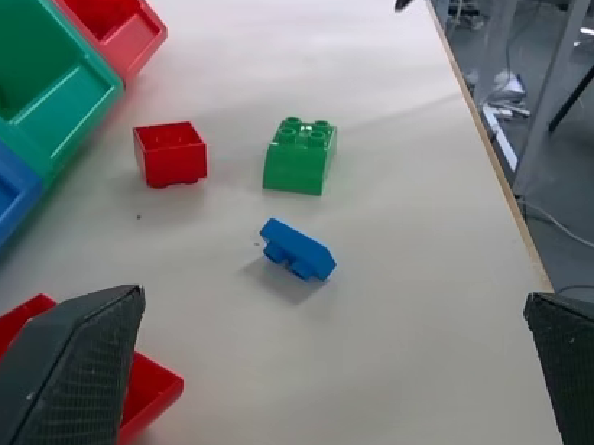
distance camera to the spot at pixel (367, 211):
28.2 centimeters
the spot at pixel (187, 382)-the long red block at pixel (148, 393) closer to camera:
the long red block at pixel (148, 393)
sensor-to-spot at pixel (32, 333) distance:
7.4 centimeters
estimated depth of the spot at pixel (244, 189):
29.6 centimeters
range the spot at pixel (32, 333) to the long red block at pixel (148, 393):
8.7 centimeters
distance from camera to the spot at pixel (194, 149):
29.0 centimeters
